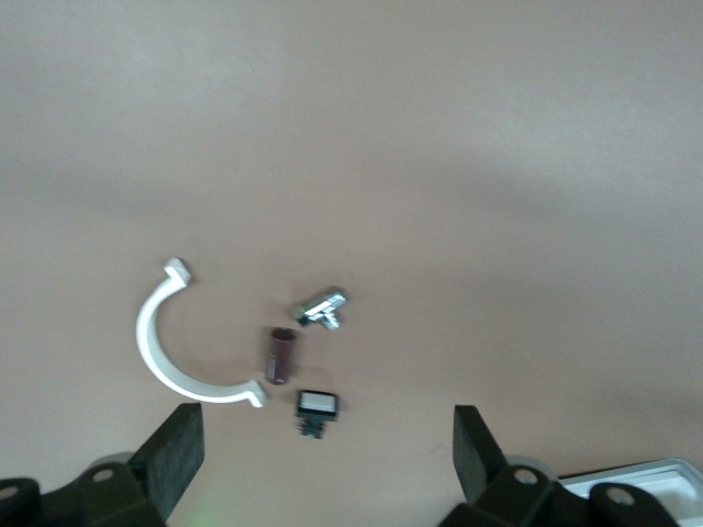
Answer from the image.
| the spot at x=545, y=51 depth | 41.0 centimeters |
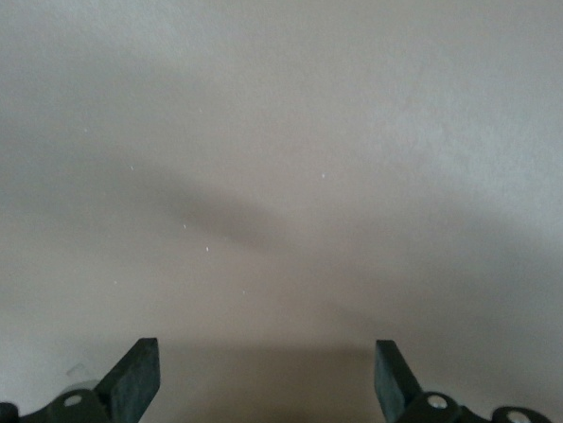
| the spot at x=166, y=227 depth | 29.3 centimeters |
